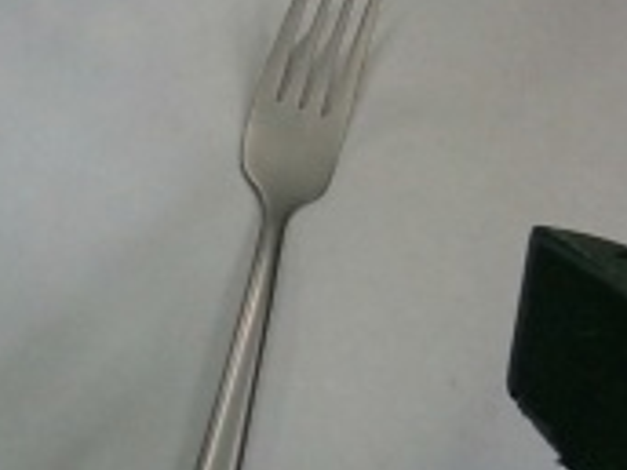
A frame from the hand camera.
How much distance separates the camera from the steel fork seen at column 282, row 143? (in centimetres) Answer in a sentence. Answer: The steel fork seen at column 282, row 143 appears at a camera distance of 19.5 centimeters.
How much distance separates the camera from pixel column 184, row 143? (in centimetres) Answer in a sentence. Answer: Pixel column 184, row 143 appears at a camera distance of 18.8 centimeters.
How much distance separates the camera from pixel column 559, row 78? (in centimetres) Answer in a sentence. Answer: Pixel column 559, row 78 appears at a camera distance of 23.0 centimeters.
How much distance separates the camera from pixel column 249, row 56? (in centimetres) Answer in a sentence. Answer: Pixel column 249, row 56 appears at a camera distance of 20.3 centimeters.
